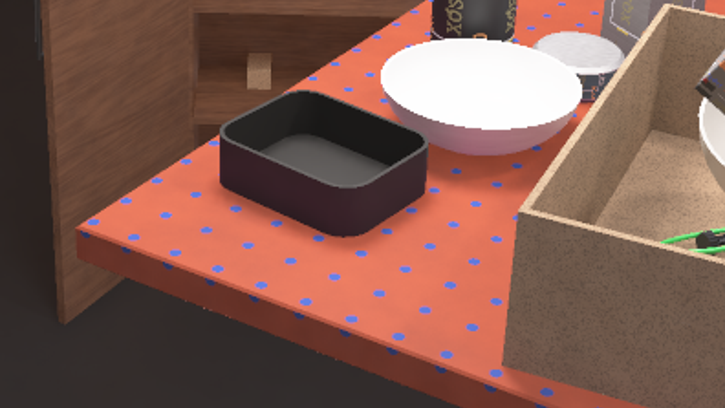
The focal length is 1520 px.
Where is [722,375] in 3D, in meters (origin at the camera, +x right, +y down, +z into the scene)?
(0.225, 0.108, 0.946)

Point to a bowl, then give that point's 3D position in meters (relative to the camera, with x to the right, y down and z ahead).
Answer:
(480,94), at (0.104, -0.097, 1.336)

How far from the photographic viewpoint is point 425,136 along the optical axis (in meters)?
1.20

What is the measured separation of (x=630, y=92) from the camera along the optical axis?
1175 millimetres

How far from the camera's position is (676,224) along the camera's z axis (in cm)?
117.3

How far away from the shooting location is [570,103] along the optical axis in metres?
1.28

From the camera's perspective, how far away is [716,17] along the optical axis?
1.23 m

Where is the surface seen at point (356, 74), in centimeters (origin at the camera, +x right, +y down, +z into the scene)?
(-0.6, -11.8, 138.2)

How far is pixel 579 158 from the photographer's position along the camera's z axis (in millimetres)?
1058

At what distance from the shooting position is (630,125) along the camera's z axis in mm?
1209

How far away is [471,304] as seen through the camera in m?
1.07
